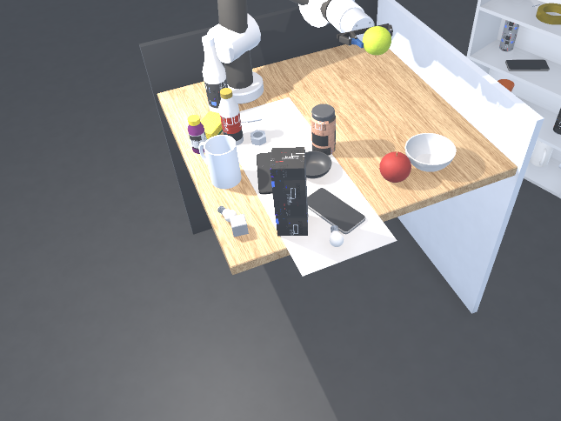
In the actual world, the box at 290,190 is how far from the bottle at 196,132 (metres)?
0.39 metres.
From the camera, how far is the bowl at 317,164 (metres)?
1.34 metres.
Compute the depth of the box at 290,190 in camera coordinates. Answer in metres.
1.09 metres.
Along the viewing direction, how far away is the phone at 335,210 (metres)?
1.22 metres.
